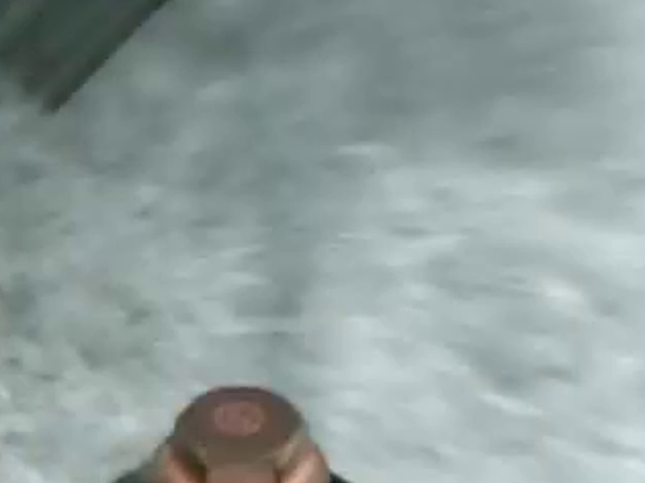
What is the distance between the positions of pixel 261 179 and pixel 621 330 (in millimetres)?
80

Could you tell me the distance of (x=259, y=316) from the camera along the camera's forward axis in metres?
0.172

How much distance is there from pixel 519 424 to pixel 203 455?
97 millimetres

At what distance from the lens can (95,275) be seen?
16.5 centimetres

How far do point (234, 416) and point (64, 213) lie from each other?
0.067m

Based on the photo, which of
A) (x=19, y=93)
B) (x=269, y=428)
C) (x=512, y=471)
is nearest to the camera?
(x=269, y=428)

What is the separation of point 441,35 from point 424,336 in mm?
56

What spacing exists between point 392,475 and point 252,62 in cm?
8.5

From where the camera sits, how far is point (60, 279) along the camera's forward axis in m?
0.164

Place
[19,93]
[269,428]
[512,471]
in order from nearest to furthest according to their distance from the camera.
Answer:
[269,428] → [19,93] → [512,471]

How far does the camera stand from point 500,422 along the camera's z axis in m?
0.186

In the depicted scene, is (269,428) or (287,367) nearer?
(269,428)

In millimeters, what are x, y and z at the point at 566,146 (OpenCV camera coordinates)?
(46, -18, 176)

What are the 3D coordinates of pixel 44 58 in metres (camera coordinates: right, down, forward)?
(-0.046, -0.030, 0.154)

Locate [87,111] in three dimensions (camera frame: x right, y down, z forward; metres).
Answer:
(-0.040, -0.022, 0.159)

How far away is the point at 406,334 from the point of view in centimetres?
17.9

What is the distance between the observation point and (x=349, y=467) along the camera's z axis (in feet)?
0.595

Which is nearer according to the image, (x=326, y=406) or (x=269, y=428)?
(x=269, y=428)

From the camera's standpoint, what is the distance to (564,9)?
0.171 meters

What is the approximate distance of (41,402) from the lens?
0.167 meters

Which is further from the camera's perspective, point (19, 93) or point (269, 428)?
point (19, 93)

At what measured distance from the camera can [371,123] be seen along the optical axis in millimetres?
169

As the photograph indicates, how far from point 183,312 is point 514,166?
0.222ft
